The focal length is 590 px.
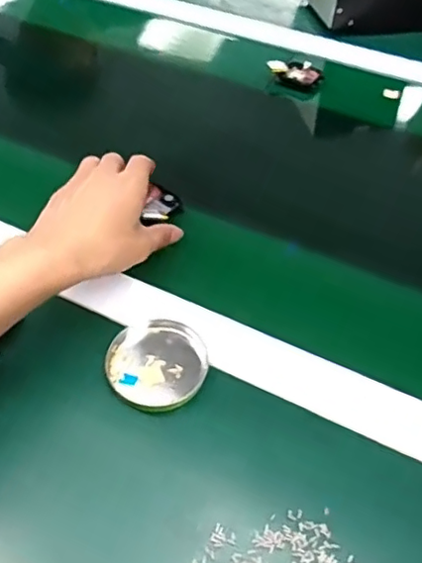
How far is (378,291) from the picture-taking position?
0.757 m

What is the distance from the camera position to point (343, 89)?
2.592ft

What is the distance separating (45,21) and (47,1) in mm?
51

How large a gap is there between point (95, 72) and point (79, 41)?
8.4 cm

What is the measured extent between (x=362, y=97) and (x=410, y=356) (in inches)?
14.09

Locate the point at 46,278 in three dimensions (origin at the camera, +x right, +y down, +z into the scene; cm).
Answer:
(-10.1, -0.2, 35.8)

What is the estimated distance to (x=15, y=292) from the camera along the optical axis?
0.345 meters

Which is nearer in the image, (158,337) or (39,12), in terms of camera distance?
(158,337)

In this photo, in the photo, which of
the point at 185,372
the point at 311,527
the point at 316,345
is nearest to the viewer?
the point at 311,527

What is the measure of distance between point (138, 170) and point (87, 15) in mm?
943

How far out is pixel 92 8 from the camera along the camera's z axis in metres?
1.212

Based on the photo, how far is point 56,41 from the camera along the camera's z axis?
4.109 ft

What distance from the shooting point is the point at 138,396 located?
0.384 meters

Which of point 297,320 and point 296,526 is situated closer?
point 296,526

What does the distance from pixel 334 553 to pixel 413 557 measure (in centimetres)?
4.2

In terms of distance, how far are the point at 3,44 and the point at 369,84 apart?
34.80 inches

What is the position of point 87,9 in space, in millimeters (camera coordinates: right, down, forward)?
(-263, -580, 1218)

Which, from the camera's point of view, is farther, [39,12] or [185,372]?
[39,12]

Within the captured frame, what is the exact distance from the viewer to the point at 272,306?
84.1cm

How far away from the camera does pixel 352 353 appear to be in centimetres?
77.9

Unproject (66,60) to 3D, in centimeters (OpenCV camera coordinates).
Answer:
(-32.7, -50.1, 130.3)

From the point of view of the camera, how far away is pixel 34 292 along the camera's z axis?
35.8cm

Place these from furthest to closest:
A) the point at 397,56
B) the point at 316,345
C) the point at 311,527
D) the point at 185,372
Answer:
1. the point at 316,345
2. the point at 397,56
3. the point at 185,372
4. the point at 311,527
